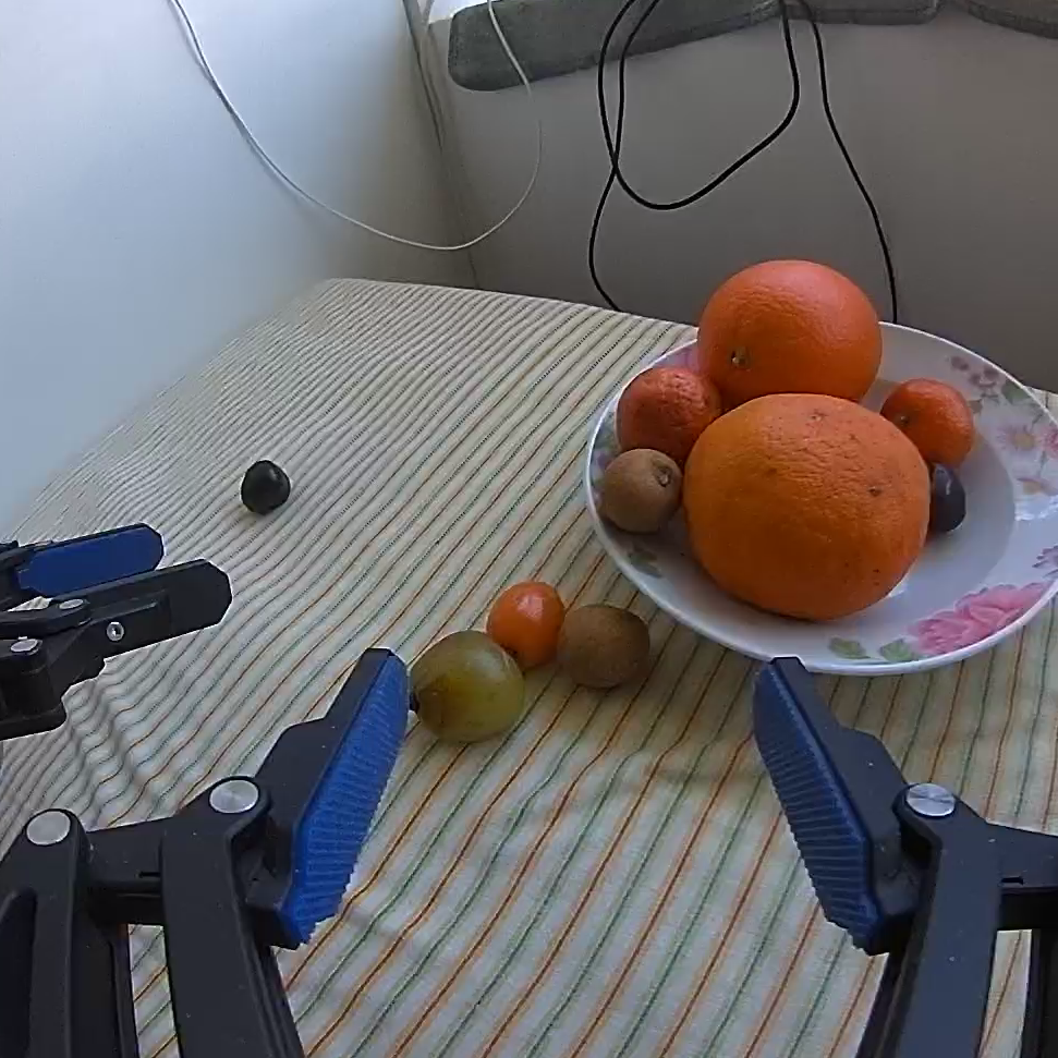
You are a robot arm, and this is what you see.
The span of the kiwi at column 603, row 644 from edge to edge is 3 centimeters.
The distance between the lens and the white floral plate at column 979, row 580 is 18 centimeters.
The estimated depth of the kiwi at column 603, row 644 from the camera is 19 centimeters.
